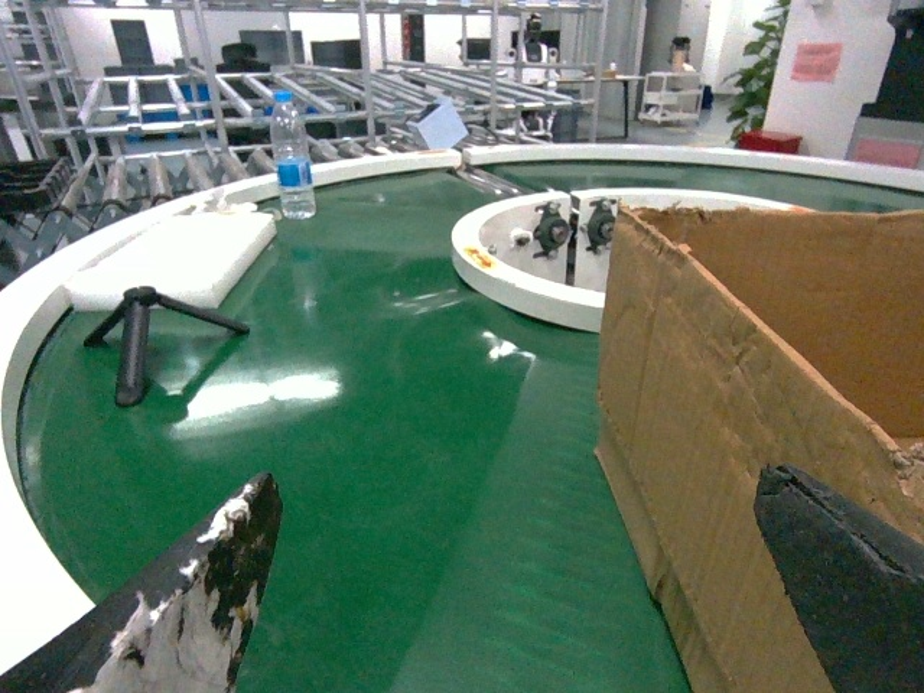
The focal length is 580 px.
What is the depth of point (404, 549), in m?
0.394
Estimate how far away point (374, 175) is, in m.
1.398
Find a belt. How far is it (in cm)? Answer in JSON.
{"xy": [374, 433], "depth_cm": 50.9}
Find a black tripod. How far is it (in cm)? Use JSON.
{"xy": [137, 340], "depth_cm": 57.4}
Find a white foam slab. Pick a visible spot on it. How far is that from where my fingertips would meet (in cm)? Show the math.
Where the fingertips would meet: at (527, 494), depth ≈ 10.0 cm
White foam slab: at (175, 256), depth ≈ 79.3 cm
Forward = object depth - fingertip depth = 79.3 - 10.0 = 69.3 cm
Right of the fingertips ≈ -42.3 cm
Down from the fingertips ≈ -16.9 cm
Total distance = sqrt(forward^2 + right^2 + down^2) = sqrt(69.3^2 + (-42.3)^2 + (-16.9)^2) = 82.9 cm
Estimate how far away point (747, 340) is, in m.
0.222
